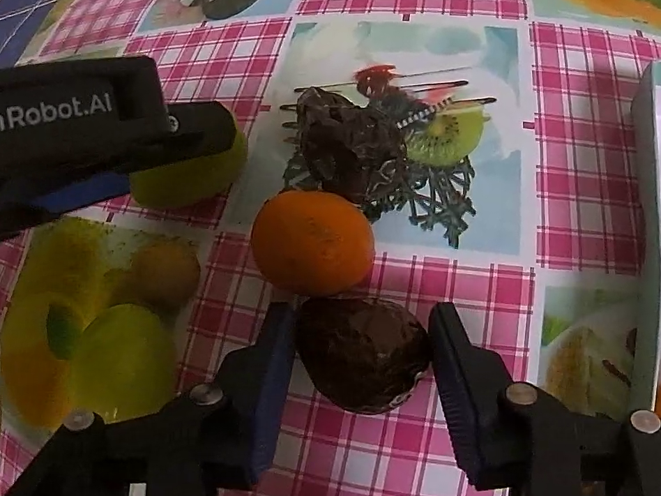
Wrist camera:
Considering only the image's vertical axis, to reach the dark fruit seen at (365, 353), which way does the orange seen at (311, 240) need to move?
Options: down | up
down
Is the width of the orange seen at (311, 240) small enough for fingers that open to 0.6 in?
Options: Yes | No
No
